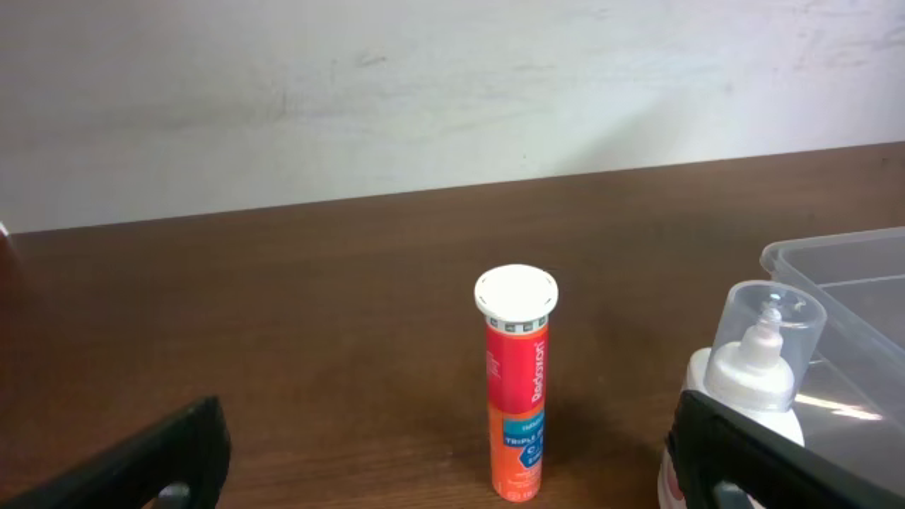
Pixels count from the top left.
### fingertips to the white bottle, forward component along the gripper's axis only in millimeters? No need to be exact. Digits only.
76

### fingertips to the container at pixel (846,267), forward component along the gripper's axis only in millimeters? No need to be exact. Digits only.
166

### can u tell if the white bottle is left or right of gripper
right

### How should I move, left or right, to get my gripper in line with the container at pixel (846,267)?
right

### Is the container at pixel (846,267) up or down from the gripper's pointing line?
down

